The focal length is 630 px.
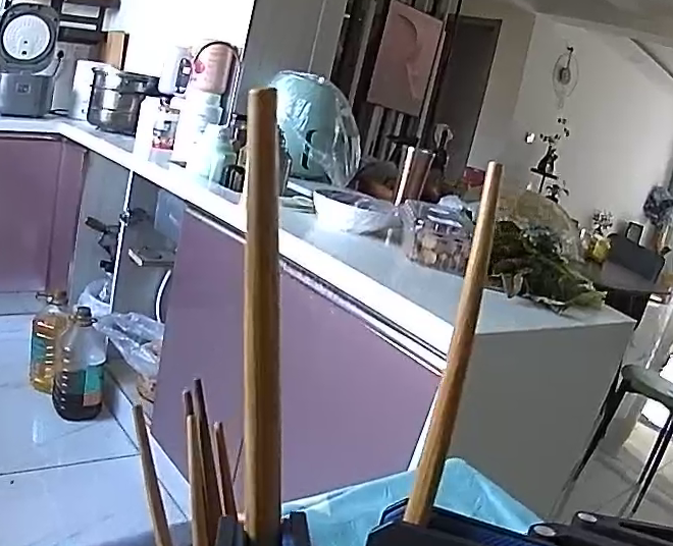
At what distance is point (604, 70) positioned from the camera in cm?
476.0

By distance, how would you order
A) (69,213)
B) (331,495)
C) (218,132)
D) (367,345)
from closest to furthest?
1. (331,495)
2. (367,345)
3. (218,132)
4. (69,213)

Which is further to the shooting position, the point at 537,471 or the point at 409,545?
the point at 537,471

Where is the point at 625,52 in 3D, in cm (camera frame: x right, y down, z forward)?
(244.8, -192.2, 469.6)

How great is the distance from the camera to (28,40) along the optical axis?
2.206m

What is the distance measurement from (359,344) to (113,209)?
1167mm

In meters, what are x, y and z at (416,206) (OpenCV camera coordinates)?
(0.157, -0.133, 1.228)

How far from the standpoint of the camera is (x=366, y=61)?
3.604 meters

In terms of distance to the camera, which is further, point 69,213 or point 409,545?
point 69,213

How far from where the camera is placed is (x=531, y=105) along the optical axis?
4.530 meters

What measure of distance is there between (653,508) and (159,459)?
7.242ft

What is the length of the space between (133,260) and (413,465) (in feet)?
3.789

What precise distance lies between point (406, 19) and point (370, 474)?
329.0 cm

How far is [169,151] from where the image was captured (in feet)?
6.059

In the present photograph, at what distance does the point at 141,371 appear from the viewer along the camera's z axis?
1694 millimetres

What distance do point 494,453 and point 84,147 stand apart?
171.7 cm

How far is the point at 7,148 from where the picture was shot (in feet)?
6.620

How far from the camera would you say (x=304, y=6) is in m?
1.858

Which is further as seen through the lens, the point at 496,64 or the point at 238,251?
the point at 496,64

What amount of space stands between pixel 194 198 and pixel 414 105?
2800mm

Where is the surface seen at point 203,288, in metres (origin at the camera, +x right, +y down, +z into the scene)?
(-0.291, 0.032, 1.368)

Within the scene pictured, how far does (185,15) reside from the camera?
2.072 m

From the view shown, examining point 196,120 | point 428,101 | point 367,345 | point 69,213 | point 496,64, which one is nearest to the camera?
point 367,345
